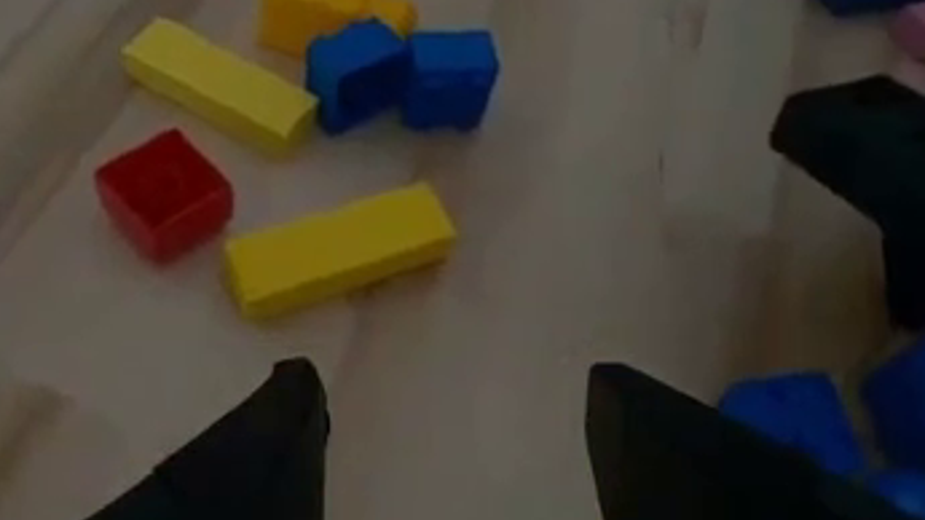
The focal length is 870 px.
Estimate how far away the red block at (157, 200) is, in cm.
28.0
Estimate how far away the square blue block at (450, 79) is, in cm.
32.4
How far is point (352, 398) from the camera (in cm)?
27.4
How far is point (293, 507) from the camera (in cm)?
8.1
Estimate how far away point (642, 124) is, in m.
0.36
